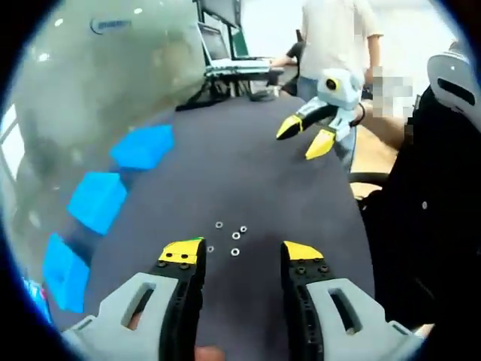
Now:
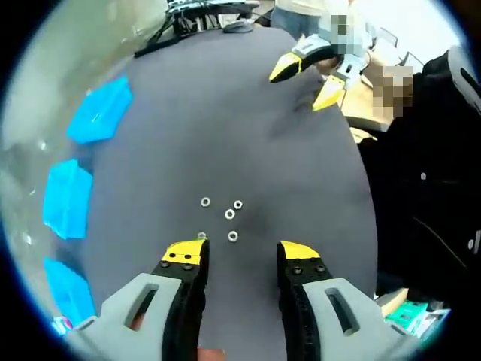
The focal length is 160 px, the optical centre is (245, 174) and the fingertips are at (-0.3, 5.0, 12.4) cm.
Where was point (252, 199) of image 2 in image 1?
[256, 227]
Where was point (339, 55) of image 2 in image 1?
[332, 114]
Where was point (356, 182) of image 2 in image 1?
[350, 220]
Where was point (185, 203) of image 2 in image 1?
[201, 224]
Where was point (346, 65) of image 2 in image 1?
[337, 120]
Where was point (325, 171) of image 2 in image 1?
[321, 211]
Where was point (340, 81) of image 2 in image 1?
[329, 133]
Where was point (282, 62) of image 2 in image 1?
[286, 122]
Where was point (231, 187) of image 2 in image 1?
[240, 216]
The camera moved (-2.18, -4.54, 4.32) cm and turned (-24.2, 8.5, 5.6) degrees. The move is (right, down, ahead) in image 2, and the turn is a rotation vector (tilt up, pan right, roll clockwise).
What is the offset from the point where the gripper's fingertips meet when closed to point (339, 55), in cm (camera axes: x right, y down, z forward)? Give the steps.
In image 1: (332, 114)
Lens distortion: too large to triangulate
Estimated depth ≈ 15.5 cm
Right of the camera ≈ 13.8 cm
Down from the camera ≈ -17.6 cm
From the fingertips = (right, down, depth) - fingertips = (13.8, -17.6, 15.5) - (-0.3, 5.0, 12.4) = (14.1, -22.6, 3.1) cm
Between the fingers? no
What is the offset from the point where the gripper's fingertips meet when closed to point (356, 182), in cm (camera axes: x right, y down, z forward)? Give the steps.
In image 1: (350, 220)
Lens distortion: too large to triangulate
Estimated depth ≈ 17.0 cm
Right of the camera ≈ 14.3 cm
Down from the camera ≈ 1.0 cm
From the fingertips = (right, down, depth) - fingertips = (14.3, 1.0, 17.0) - (-0.3, 5.0, 12.4) = (14.6, -4.0, 4.6) cm
Between the fingers? no
